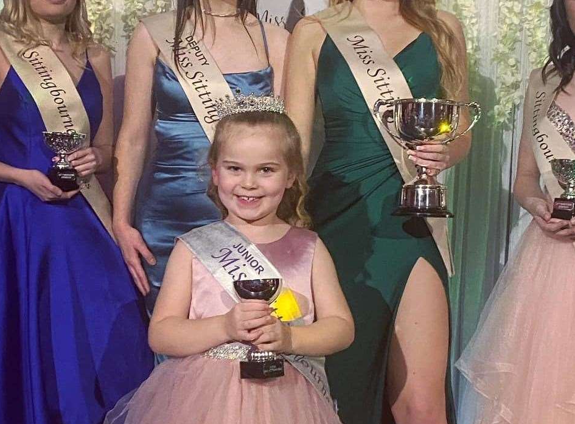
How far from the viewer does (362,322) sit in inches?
95.2

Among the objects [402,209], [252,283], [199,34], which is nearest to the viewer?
[252,283]

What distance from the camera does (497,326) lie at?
2.44 metres

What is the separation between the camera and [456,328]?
3.28 metres

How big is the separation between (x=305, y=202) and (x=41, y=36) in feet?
2.70

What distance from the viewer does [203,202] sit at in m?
2.61

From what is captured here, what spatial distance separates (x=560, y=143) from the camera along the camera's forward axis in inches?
97.8

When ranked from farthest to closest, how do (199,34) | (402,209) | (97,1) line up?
(97,1), (199,34), (402,209)

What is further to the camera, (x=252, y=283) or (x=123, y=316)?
(x=123, y=316)

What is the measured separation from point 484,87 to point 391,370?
1.15m

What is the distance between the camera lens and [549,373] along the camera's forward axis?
2.30 meters

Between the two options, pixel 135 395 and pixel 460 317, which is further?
pixel 460 317

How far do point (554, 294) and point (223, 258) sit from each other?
830mm

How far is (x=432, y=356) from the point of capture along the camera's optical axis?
2416 mm

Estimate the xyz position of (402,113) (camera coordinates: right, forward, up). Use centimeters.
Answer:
(26, 228, 22)

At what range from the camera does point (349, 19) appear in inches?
100

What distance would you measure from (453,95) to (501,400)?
75 centimetres

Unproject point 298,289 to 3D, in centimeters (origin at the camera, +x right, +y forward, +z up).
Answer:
(2, 206, -16)

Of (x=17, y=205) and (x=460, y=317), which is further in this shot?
(x=460, y=317)

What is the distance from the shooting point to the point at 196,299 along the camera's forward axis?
2.07 metres

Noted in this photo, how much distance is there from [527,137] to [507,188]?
0.63 meters

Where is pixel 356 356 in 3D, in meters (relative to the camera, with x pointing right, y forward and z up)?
(0.16, 2.42, -0.34)

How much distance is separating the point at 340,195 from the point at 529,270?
49 centimetres
